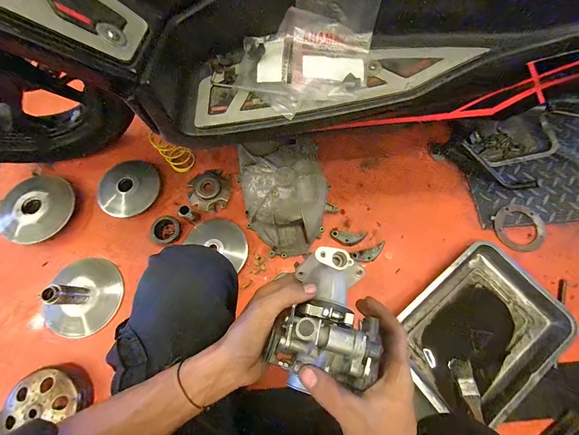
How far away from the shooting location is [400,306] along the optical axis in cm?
60.0

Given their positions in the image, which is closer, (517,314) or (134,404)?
(134,404)

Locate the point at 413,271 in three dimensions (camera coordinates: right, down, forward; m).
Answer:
(0.300, 0.129, 0.638)

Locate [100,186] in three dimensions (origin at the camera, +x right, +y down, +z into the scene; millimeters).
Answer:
(-486, -81, 682)

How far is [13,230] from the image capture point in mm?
704

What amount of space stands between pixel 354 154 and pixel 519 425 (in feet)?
2.239

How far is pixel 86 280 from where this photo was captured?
2.119 feet

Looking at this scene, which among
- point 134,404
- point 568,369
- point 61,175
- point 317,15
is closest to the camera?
point 134,404

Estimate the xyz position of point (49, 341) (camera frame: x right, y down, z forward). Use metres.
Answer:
(-0.580, 0.300, 0.640)

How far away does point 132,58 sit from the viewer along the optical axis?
10.35 inches

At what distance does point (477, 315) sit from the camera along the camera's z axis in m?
0.600

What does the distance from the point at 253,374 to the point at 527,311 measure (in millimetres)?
659

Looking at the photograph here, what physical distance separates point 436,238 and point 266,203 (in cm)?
43.5

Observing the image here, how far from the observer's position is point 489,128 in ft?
2.186

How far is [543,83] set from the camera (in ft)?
1.218

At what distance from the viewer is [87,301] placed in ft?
2.066

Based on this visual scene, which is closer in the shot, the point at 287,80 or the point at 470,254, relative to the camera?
the point at 287,80

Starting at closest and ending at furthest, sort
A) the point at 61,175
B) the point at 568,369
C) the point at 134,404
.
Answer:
the point at 134,404 → the point at 568,369 → the point at 61,175

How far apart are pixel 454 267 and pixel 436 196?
196mm

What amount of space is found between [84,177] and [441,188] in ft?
3.139

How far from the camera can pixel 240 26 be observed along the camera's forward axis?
355mm

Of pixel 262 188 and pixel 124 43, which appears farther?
pixel 262 188

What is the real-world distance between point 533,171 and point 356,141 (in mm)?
481
